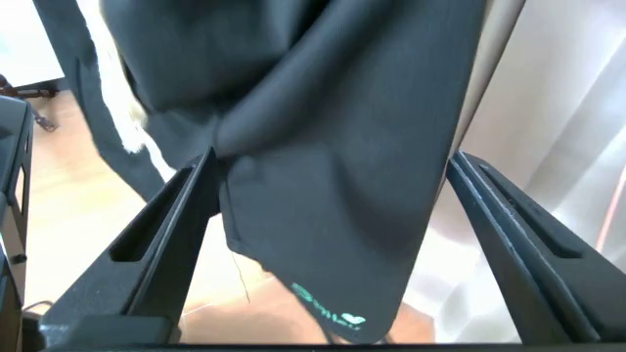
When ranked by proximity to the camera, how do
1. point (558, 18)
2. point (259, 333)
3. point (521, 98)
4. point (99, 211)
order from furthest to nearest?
point (99, 211) → point (259, 333) → point (521, 98) → point (558, 18)

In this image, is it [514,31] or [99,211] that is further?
[99,211]

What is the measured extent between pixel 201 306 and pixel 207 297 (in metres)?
0.04

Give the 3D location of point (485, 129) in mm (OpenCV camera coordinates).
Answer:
(324, -84, 590)

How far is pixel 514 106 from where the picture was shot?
536mm

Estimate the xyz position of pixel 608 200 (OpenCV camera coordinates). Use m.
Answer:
(0.431, 0.039, 0.457)

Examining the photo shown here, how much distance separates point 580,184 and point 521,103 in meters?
0.16

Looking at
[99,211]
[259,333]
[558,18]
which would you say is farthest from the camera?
[99,211]

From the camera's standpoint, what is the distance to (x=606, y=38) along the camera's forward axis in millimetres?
417

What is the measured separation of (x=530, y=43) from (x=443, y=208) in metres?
0.40

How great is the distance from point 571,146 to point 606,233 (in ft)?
0.52

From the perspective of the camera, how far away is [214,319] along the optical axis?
1161mm

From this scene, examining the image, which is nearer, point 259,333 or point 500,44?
point 500,44

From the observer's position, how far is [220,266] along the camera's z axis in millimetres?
1306

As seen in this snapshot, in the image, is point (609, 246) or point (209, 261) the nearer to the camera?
point (609, 246)

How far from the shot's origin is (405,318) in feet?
3.72

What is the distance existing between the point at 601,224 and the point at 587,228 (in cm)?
1.8

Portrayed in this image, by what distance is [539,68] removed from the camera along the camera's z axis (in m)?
0.48

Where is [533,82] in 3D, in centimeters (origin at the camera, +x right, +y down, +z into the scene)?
(35.1, -14.5, 49.8)

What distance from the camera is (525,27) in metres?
0.46

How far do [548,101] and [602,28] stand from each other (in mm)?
115

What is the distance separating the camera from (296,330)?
1.13 meters

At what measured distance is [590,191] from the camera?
45.8cm
